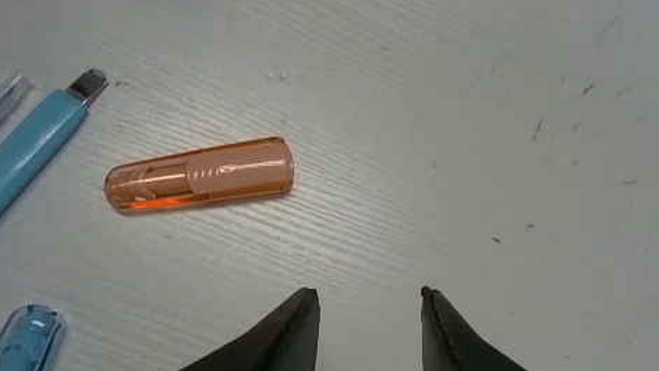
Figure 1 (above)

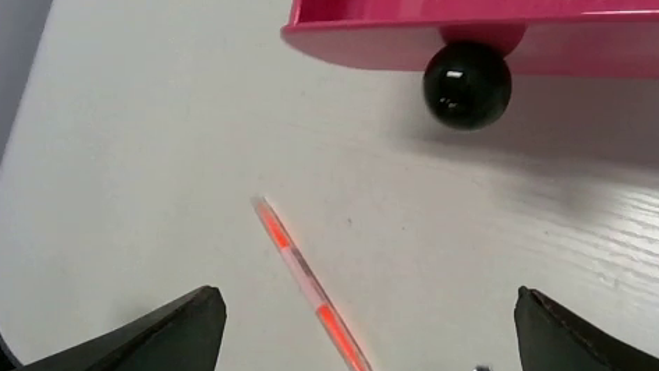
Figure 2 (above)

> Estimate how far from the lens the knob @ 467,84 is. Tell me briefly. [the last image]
Somewhere near 180 mm.
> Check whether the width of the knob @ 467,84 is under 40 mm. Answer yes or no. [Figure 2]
Yes.
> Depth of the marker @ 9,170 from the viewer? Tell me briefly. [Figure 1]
Depth: 237 mm.
